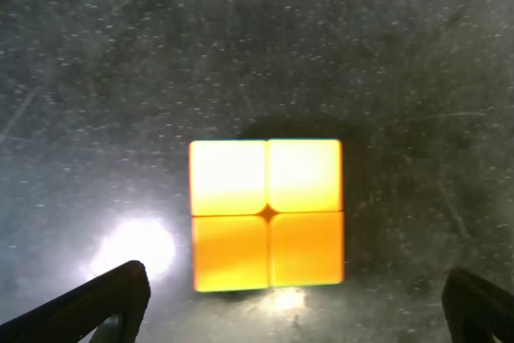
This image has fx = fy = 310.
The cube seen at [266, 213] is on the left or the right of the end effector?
Going by the photo, left.
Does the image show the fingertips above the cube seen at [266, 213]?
No.
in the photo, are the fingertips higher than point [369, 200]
No.
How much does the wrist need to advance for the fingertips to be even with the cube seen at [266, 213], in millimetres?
It's 13 mm.
